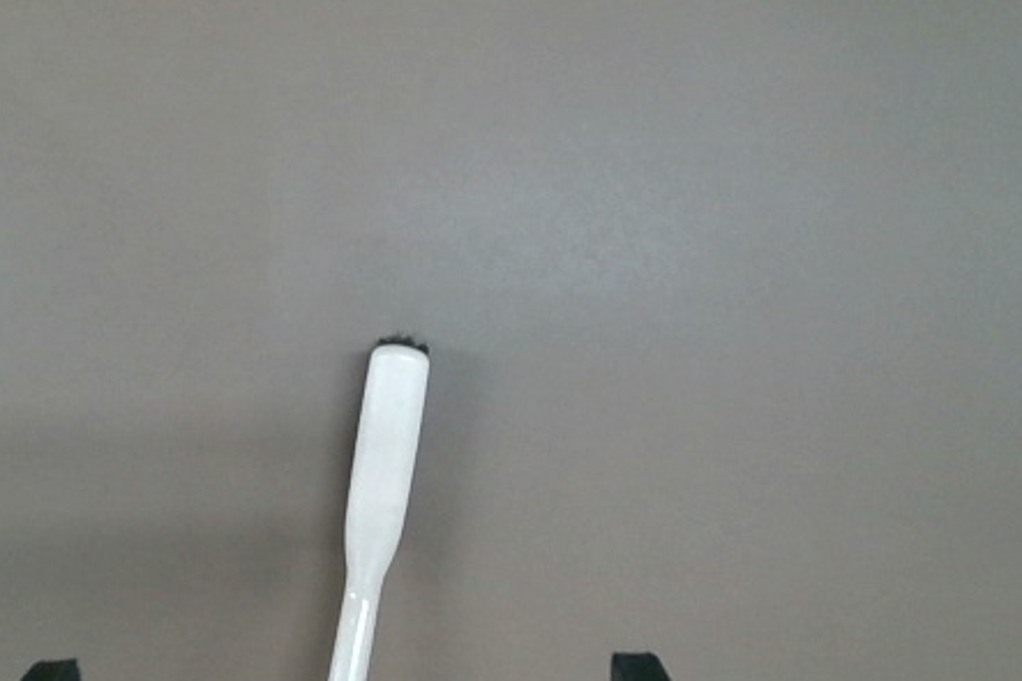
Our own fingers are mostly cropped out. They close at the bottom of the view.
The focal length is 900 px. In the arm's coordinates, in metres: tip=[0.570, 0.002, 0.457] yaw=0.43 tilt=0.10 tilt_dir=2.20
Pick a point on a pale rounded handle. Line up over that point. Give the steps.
Pale rounded handle: at (358, 612)
Spot straight below the gripper: (397, 422)
Offset right in the picture ≈ -0.028 m
Offset up in the picture ≈ -0.128 m
Picture right, in the arm's axes = (cos(yaw), sin(yaw)) = (cos(0.43), sin(0.43)) = (0.909, 0.417)
Picture up, in the arm's axes = (-sin(yaw), cos(yaw)) = (-0.417, 0.909)
Move = offset right · picture right + offset up · picture up = -0.028 · (0.909, 0.417) + (-0.128) · (-0.417, 0.909) = (0.028, -0.128) m
Target = tip + move = (0.570, 0.002) + (0.028, -0.128) = (0.598, -0.126) m
Length of the move = √(0.028² + (-0.128)²) = 0.131 m
Lined up before moving (within 0.02 m)? 0.131 ≥ 0.02, so no
